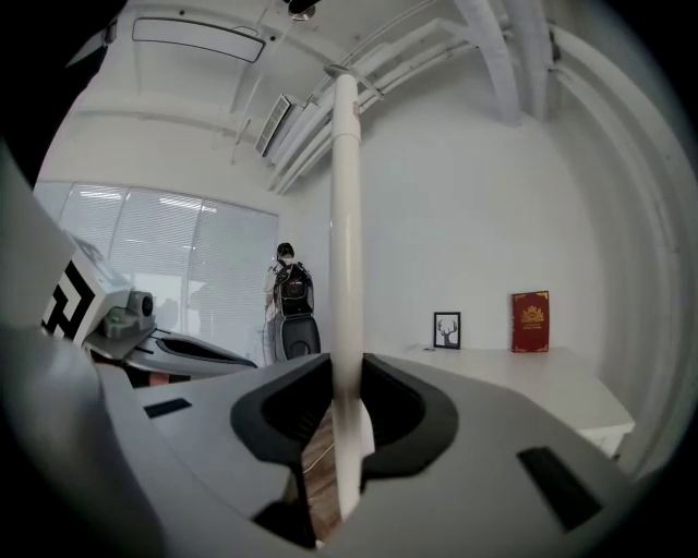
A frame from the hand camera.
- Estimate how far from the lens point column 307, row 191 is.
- approx. 2261 millimeters
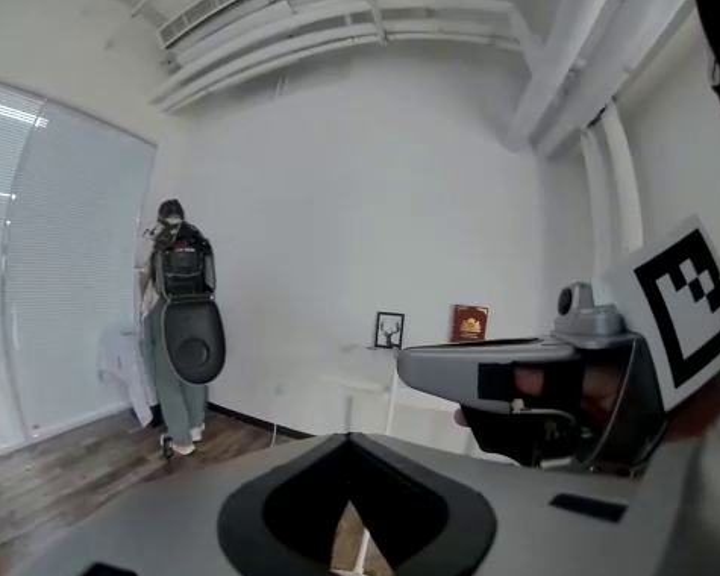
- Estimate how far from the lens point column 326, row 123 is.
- approx. 1396 millimeters
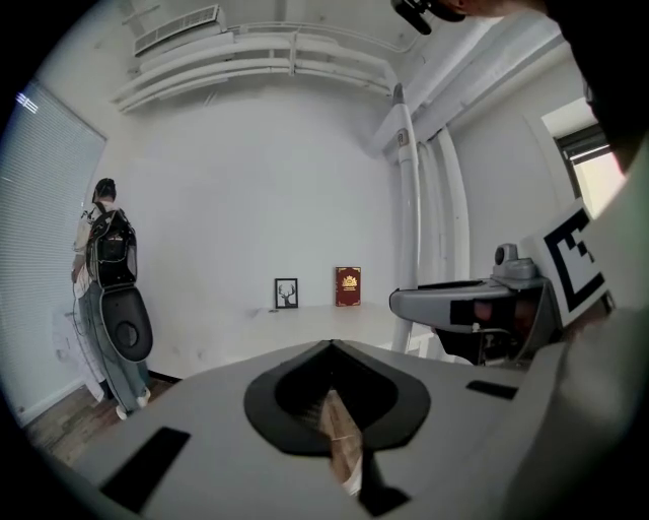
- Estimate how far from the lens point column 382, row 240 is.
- approx. 1128 millimeters
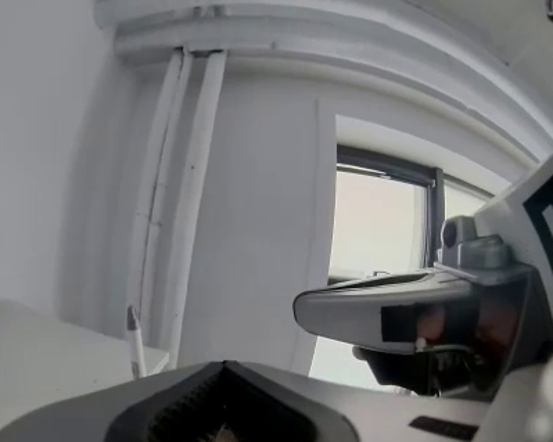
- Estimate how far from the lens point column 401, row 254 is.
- approx. 1387 millimeters
